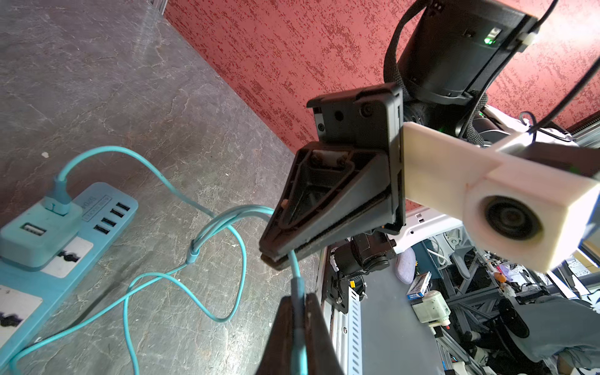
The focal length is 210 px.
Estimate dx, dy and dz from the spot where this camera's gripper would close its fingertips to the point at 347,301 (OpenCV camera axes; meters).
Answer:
(0.109, 0.185, 0.363)

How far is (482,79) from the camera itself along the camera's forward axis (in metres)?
0.15

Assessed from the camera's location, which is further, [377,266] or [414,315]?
[414,315]

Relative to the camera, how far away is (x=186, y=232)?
0.31 metres

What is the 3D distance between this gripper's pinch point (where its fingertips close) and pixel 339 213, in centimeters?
4.7

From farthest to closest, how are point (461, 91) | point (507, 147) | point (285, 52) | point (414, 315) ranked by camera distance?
point (414, 315) → point (285, 52) → point (461, 91) → point (507, 147)

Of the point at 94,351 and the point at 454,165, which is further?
the point at 94,351

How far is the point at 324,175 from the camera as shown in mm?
138

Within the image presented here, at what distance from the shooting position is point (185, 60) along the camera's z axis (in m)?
0.52

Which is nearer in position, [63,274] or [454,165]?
[454,165]

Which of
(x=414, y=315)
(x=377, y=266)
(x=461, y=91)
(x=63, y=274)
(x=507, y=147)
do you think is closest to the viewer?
(x=507, y=147)

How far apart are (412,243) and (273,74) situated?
559mm

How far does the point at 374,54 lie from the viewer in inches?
21.83

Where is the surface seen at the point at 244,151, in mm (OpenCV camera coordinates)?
(-127, -77, 500)

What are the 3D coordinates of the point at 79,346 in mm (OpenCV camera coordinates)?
(-195, 134, 187)

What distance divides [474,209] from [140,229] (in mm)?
332

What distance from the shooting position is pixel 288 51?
0.59m

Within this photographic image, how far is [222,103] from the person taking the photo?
0.54 metres

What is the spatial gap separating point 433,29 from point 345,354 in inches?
18.12

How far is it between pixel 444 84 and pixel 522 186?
107 millimetres

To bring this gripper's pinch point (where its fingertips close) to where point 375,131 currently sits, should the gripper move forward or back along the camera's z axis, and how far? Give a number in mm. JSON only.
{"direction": "forward", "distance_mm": 25}

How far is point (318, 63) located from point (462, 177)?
1.914 feet

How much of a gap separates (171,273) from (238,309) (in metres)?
0.10

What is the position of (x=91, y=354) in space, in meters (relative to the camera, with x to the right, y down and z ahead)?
(-0.186, 0.143, 0.190)

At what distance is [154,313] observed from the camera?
0.770ft

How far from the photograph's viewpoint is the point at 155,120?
370mm

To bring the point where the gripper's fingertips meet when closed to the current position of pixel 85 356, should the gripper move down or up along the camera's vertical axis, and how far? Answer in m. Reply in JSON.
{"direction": "down", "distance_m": 0.091}
